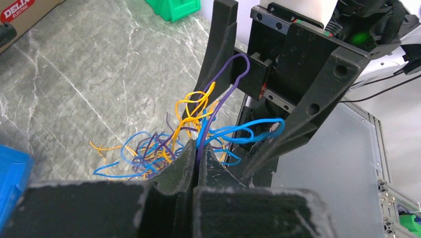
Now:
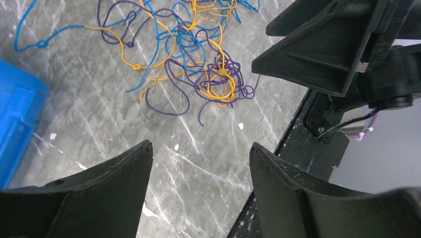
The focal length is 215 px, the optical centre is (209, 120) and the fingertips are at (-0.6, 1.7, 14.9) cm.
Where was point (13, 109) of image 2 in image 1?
[10, 179]
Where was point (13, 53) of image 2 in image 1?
[0, 141]
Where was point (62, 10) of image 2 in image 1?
[36, 103]
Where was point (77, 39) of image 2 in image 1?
[50, 121]
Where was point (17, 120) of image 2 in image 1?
[13, 187]
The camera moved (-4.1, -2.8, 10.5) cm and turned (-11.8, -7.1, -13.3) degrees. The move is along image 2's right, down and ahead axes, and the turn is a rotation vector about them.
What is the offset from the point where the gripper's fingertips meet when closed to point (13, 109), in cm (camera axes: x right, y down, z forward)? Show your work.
Same point in image 1: (10, 179)
Lens distortion: small
With the camera's turn undone = (10, 179) rotated by (11.8, 7.1, 13.3) degrees = (54, 91)
Parallax in x = 54 - 13 = 41 px
Pixels from centre = 54 - 209 = -155 px
Depth = (focal length * move right - pixels from centre * move ahead) / parallax = (215 * (-4.1) - (-155) * 10.5) / 41 = (-881.5 - (-1627.5)) / 41 = 746 / 41 = 18.2 cm
Right of the camera ~ -16.9 cm
Down from the camera ~ -1.0 cm
Offset = (right, down, depth) - fingertips = (-16.9, -1.0, 18.2) - (-0.6, 1.7, 14.9) = (-16.3, -2.7, 3.3) cm
Between the fingers? no
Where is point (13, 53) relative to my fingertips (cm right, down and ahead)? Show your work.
Same point in image 1: (0, 141)
Lens distortion: small
With the camera's turn undone = (0, 141) rotated by (11.8, 7.1, 13.3) degrees = (48, 55)
Parallax in x = 48 - 13 = 35 px
Pixels from centre = 48 - 209 = -161 px
Depth = (focal length * move right - pixels from centre * move ahead) / parallax = (215 * (-4.1) - (-161) * 10.5) / 35 = (-881.5 - (-1690.5)) / 35 = 809 / 35 = 23.1 cm
Right of the camera ~ -21.4 cm
Down from the camera ~ -7.3 cm
Offset = (right, down, depth) - fingertips = (-21.4, -7.3, 23.1) - (-0.6, 1.7, 14.9) = (-20.8, -9.0, 8.2) cm
Between the fingers? no
